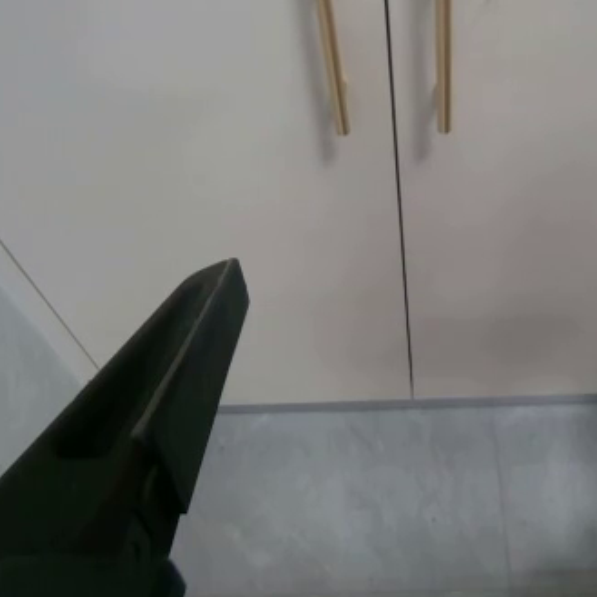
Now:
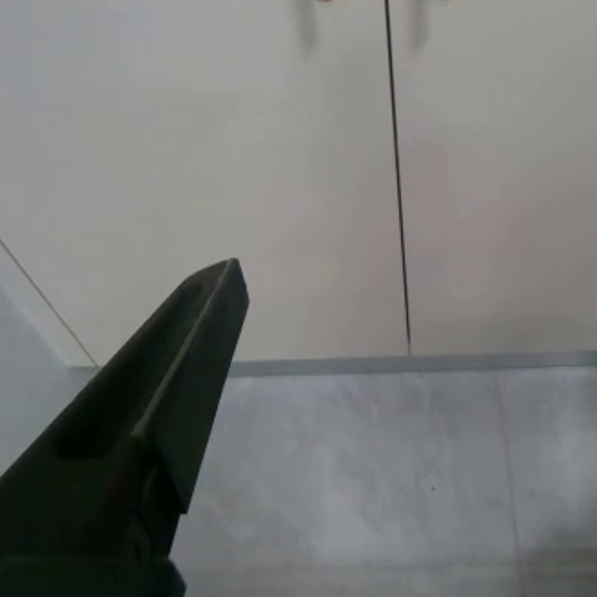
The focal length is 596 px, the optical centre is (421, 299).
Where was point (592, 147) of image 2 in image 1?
[573, 236]
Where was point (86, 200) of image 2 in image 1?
[132, 279]
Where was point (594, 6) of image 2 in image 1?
[571, 133]
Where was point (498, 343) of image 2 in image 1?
[492, 389]
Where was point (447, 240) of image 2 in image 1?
[446, 308]
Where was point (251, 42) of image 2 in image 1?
[281, 162]
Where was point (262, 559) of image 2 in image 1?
[280, 584]
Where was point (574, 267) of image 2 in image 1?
[560, 328]
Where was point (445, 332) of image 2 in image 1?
[445, 381]
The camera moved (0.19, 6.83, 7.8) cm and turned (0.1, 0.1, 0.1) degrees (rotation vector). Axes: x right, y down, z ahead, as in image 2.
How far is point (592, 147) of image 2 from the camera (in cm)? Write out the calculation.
In image 1: (573, 236)
Lens distortion: small
Corrected for the turn = (573, 236) rotated by (-0.1, -0.1, -0.1) degrees = (572, 237)
Shift in y = 237 − 147 = 90 px
Pixels from centre = 237 − 299 = -62 px
Depth = (focal length × move down − pixels from centre × move ahead) ÷ shift = (596 × 6.83 − (-62) × 7.8) ÷ 90 = (4070.68 − (-483.6)) ÷ 90 = 4554.28 ÷ 90 = 50.6 cm
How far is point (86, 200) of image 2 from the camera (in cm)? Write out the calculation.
In image 1: (132, 279)
Lens distortion: small
Corrected for the turn = (132, 279) rotated by (-0.1, -0.1, -0.1) degrees = (131, 281)
Shift in y = 281 − 200 = 81 px
Pixels from centre = 281 − 299 = -18 px
Depth = (focal length × move down − pixels from centre × move ahead) ÷ shift = (596 × 6.83 − (-18) × 7.8) ÷ 81 = (4070.68 − (-140.4)) ÷ 81 = 4211.08 ÷ 81 = 52.0 cm
